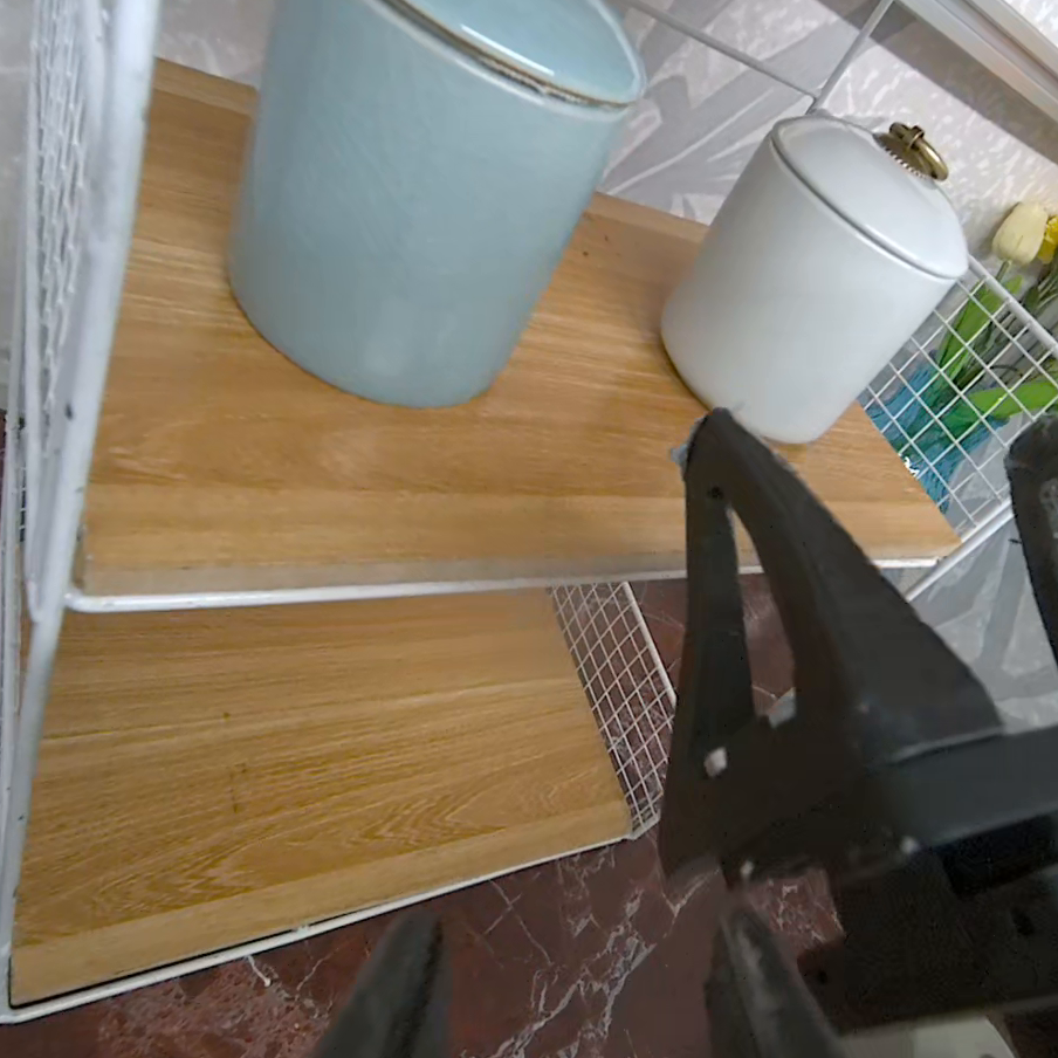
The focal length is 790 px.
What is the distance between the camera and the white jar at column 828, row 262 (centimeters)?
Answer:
23.3
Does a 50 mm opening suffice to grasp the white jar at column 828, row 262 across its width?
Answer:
No
